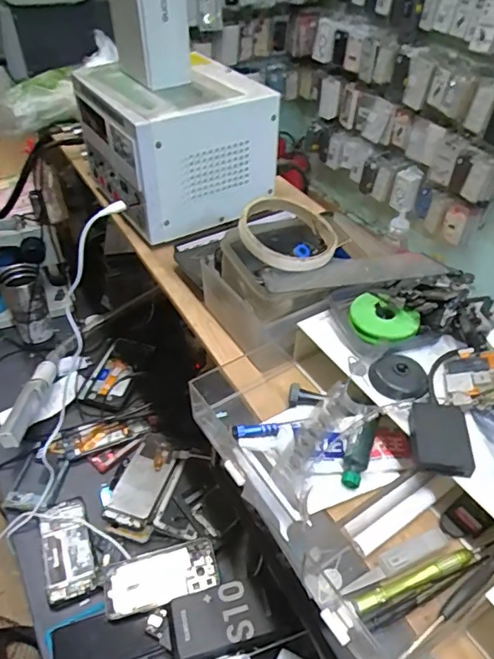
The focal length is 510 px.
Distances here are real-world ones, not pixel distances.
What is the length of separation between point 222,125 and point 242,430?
0.331m

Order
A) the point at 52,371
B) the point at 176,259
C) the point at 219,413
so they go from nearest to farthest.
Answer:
the point at 219,413
the point at 176,259
the point at 52,371

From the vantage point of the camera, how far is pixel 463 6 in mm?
1925

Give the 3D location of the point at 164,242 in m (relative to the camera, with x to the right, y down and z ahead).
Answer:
(-0.095, -0.100, 0.583)

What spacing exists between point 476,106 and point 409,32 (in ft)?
1.552

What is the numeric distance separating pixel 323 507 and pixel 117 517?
1.677 ft

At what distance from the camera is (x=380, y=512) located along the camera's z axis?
1.148 ft

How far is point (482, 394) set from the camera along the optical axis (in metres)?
0.360

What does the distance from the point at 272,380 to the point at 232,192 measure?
0.257m

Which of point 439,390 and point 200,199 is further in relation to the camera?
point 200,199

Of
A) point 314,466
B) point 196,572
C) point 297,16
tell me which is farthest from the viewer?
point 297,16

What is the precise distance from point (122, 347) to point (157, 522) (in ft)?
1.328

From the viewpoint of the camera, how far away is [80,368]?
1.027 m

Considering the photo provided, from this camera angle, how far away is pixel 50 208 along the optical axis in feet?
4.055

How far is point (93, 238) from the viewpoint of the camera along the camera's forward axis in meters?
1.219

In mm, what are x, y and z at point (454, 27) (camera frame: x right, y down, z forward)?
(801, -1166, 1954)

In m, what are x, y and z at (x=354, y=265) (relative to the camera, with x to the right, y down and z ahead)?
(0.100, -0.059, 0.466)

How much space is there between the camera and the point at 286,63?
2513mm

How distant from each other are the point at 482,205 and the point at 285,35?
1221 mm

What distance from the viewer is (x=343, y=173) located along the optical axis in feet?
8.681

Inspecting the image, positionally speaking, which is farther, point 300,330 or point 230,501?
point 230,501

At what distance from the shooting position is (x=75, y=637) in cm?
68.0

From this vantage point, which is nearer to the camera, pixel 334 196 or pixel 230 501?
pixel 230 501
